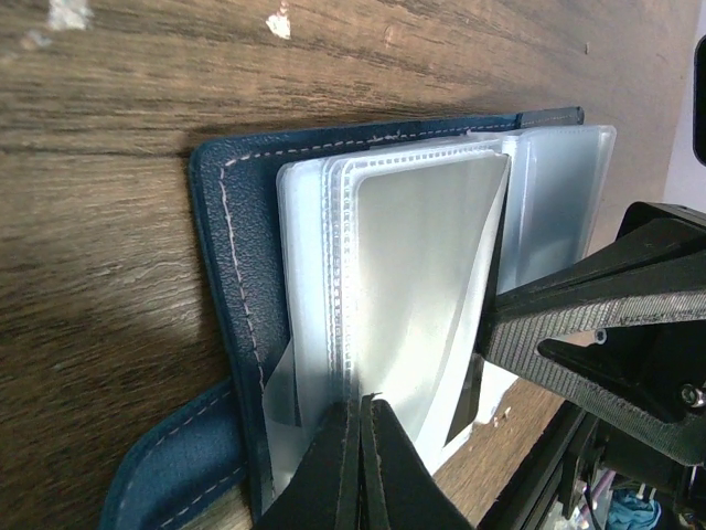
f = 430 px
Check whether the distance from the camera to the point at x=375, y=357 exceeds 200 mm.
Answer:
nope
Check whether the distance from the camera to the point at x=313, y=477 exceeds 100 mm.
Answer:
nope
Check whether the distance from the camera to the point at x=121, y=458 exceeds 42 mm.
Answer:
yep
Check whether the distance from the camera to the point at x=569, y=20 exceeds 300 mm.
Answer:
nope
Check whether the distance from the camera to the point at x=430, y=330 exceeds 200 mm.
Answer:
nope
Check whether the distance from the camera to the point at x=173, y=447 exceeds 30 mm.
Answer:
yep
